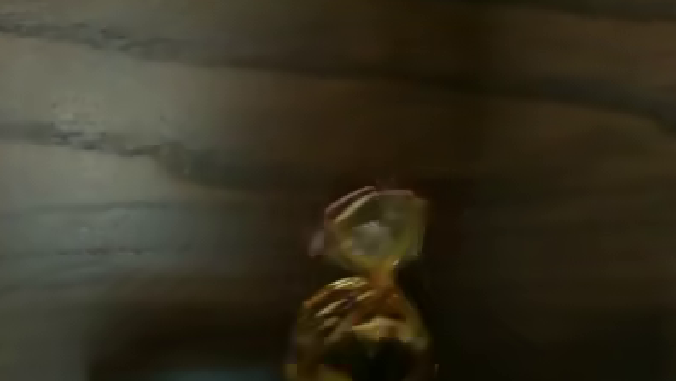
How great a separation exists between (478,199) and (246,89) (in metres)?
0.045

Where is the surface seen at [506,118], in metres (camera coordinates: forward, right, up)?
(0.100, 0.029, 0.012)

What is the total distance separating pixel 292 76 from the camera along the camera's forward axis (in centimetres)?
9.7

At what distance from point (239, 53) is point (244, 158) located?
0.68 inches

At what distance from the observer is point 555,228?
102mm

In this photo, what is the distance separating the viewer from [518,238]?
0.335 ft

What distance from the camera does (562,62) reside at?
9.9 cm

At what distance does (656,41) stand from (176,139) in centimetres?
8.4

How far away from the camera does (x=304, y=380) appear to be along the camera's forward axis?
9.6 centimetres

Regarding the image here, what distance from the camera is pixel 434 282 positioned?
0.336 feet

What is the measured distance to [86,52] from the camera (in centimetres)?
9.4

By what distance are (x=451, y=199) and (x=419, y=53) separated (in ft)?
0.084

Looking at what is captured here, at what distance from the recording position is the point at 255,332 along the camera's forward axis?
101mm

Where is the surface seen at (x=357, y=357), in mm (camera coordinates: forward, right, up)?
(95, 3, -29)

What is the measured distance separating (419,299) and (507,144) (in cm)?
3.2

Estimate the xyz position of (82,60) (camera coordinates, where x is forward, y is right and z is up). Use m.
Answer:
(0.094, -0.043, 0.022)

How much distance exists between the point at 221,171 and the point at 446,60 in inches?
1.69

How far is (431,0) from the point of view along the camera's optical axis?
97 mm
